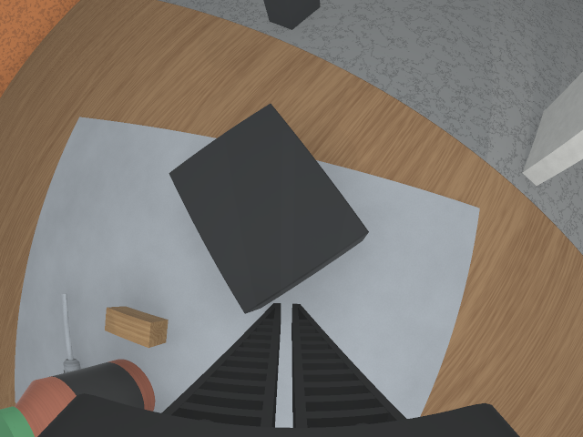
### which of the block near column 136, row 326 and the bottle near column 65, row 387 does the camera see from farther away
The block

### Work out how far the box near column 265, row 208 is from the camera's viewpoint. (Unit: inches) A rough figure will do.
Approximately 6 inches

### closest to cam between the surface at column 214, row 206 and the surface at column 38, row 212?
The surface at column 214, row 206

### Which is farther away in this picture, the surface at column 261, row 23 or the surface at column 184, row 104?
The surface at column 261, row 23

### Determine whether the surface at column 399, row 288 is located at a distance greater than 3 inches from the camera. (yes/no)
Yes

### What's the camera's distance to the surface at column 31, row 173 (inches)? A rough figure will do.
Approximately 10 inches

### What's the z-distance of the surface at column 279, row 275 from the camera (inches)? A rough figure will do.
Approximately 6 inches

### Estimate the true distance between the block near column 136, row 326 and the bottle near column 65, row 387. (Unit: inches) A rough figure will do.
Approximately 3 inches

